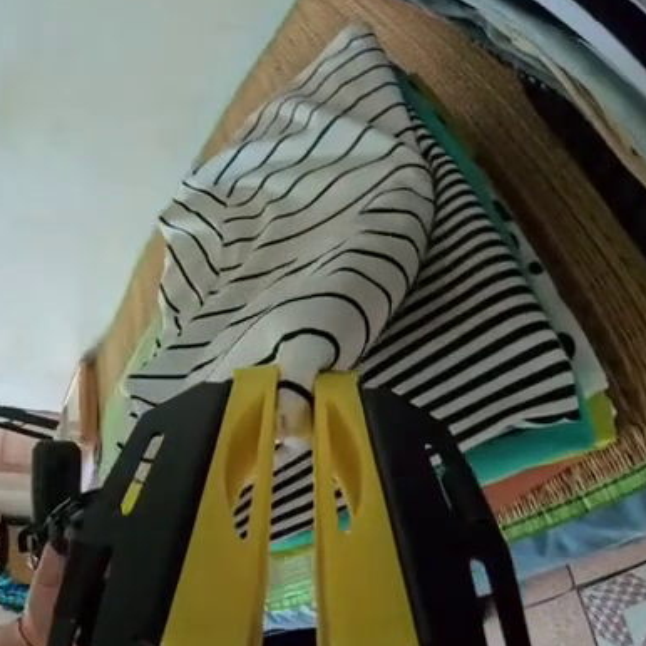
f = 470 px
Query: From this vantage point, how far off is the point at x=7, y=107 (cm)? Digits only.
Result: 88.4
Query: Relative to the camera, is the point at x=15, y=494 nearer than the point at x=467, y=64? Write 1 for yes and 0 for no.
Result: 0
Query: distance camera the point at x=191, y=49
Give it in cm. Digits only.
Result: 92.5
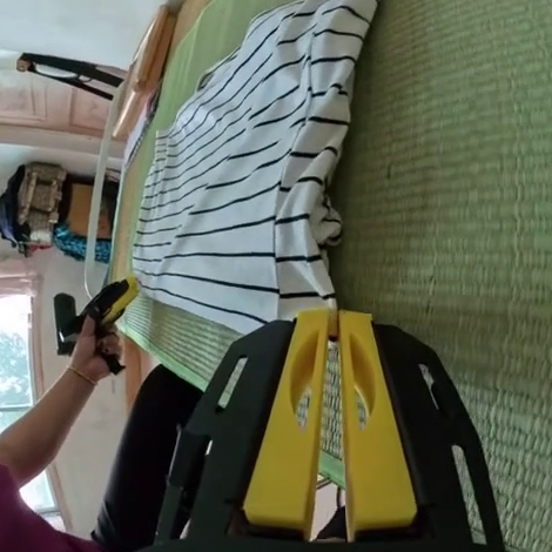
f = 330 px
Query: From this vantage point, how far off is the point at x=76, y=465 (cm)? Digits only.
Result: 293.8
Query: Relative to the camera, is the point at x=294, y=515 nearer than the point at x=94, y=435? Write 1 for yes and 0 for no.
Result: 1
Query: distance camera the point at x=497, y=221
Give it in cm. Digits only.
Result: 13.6
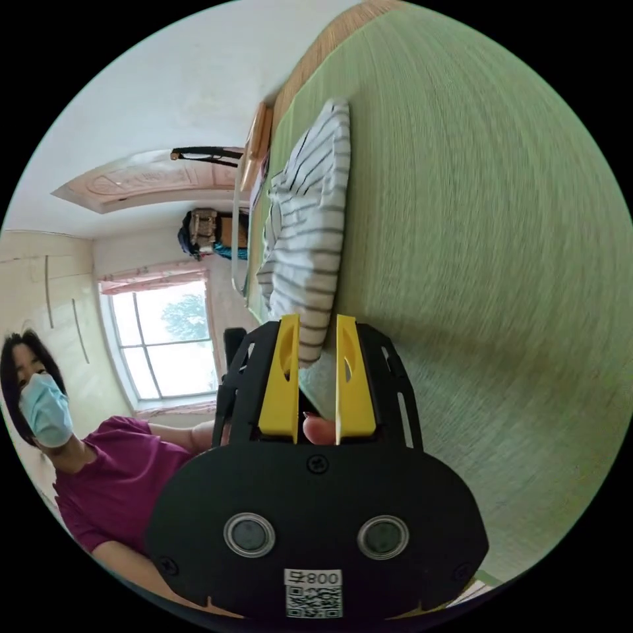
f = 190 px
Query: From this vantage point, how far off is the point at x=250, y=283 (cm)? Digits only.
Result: 90.9
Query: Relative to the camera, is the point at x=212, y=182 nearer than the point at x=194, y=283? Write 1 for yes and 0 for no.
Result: 1
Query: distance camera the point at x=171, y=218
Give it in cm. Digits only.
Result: 191.6
